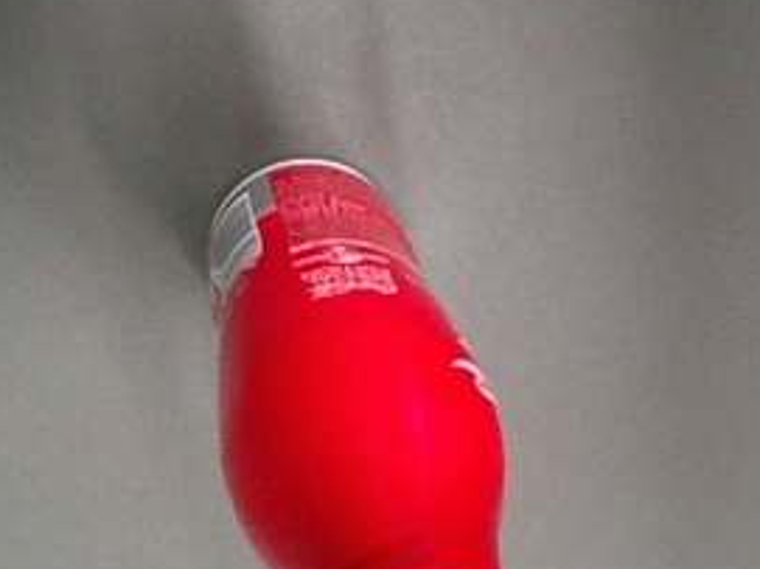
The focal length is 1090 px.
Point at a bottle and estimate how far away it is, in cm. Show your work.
Location: (354, 413)
Edges: (257, 547), (507, 464)
Apparent size = √((507 − 257)² + (547 − 464)²) = 263 px
Physical size ≈ 4.5 cm
Distance from the camera = focal length × physical size / apparent size = 1090 × 4.5 / 263 = 18.7 cm
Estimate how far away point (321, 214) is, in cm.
25.0
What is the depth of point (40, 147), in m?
0.269
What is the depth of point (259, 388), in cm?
19.5
